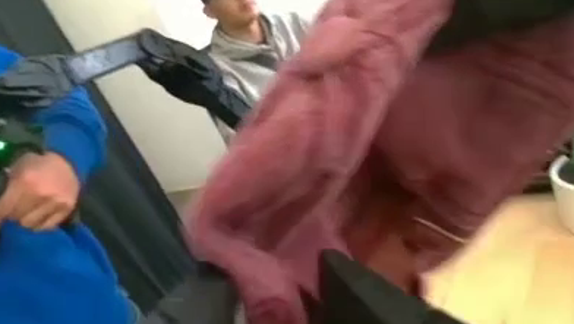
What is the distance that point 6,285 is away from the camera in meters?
0.616

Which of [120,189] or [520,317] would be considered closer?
[520,317]

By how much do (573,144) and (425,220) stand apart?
0.506 m

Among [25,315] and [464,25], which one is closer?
[464,25]

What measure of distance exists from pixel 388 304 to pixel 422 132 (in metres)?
0.094

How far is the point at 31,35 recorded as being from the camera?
6.019ft

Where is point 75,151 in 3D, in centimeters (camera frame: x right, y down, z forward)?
(-30.2, -1.5, 65.0)

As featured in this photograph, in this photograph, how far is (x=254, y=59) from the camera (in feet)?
5.453

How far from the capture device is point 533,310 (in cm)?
55.7

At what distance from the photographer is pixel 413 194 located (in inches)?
6.47

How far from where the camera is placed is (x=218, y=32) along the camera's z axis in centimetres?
164.7

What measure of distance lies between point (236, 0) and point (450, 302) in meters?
1.211

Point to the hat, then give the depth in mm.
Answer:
[404,112], 160 mm

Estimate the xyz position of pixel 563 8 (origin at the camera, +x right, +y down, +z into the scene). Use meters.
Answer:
(0.089, -0.050, 0.166)

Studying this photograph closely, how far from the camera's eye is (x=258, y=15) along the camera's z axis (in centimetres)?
159.9

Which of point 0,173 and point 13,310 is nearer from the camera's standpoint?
point 0,173

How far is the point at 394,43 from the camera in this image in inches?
5.11
